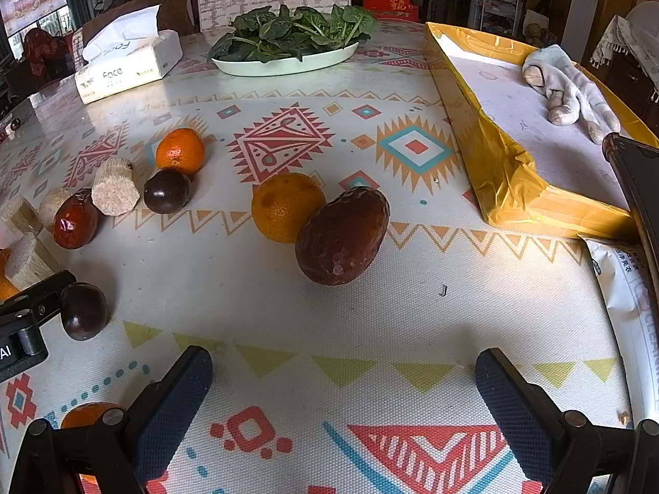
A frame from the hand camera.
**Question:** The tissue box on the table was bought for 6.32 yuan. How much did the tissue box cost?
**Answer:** 6.32 yuan

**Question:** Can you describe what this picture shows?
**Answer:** A robot gripper reaches over a table with a patterned cloth, where small fruits, pale cut pieces, a dish of leafy greens, a tissue box and a yellow-edged box with a glove are laid out.

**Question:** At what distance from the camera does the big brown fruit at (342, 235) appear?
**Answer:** ~4.5 in.

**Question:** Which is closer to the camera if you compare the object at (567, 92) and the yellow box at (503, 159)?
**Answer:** The yellow box.

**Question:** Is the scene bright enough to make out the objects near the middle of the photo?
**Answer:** Yes, the lighting is bright enough to see them clearly.

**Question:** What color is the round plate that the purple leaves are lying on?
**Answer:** The leaves are green, not purple; the dish is whitish.

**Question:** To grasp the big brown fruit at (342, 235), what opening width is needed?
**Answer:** ~1.1 in.

